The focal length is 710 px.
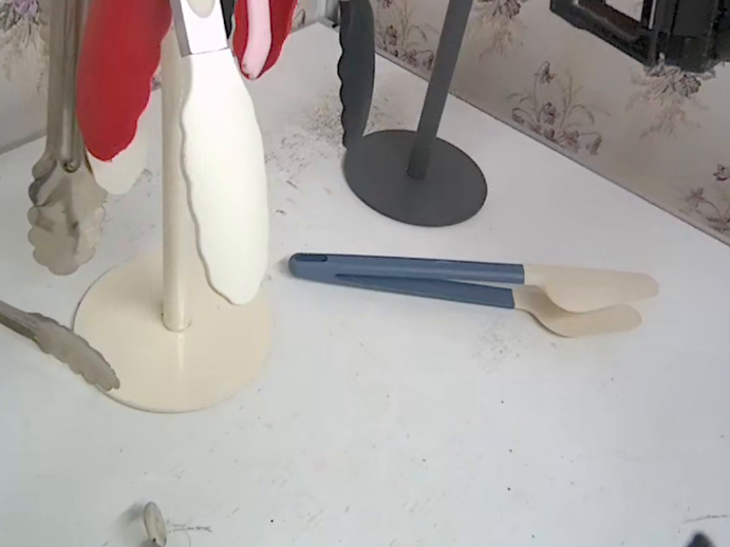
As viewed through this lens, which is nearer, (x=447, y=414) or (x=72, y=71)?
(x=72, y=71)

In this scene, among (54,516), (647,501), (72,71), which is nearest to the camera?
(72,71)

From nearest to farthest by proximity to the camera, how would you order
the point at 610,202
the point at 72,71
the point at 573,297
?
the point at 72,71, the point at 573,297, the point at 610,202

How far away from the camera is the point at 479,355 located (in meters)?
0.547

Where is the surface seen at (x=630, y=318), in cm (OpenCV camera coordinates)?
(21.6, 3.2, 60.4)

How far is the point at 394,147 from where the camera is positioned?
0.710 meters

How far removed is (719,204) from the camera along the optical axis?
78.5 centimetres

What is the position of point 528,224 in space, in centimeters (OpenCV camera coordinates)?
(15.1, -4.6, 67.0)

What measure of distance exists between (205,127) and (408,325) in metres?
0.330

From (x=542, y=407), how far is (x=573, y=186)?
275 mm

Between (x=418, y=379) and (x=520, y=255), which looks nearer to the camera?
(x=418, y=379)

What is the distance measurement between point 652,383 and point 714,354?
0.241 feet

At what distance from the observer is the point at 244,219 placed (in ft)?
0.861

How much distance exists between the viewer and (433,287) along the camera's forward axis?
1.852 ft

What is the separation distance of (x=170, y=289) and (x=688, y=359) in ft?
1.325

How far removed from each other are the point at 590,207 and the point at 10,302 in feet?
1.708

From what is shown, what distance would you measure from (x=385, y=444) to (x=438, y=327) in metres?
0.112

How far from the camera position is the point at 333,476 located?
1.501 feet

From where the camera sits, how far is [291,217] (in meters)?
0.617

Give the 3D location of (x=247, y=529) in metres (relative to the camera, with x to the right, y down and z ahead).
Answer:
(-0.069, 0.136, 0.424)

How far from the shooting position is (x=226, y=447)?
45.7 centimetres

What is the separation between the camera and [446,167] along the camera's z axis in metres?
0.703
